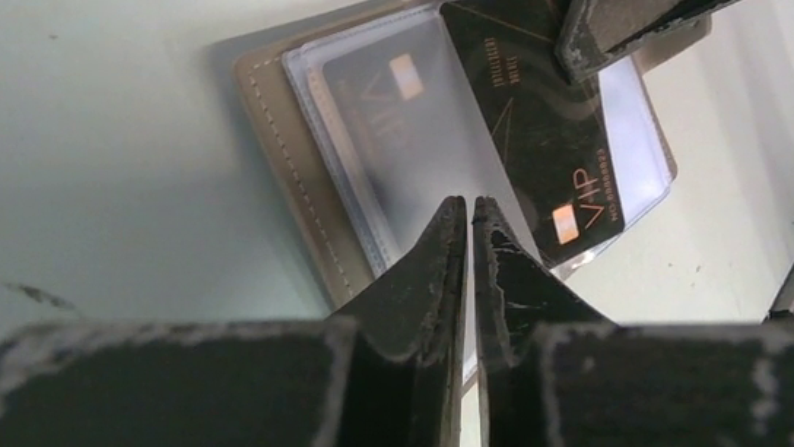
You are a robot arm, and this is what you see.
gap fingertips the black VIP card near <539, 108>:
57 mm
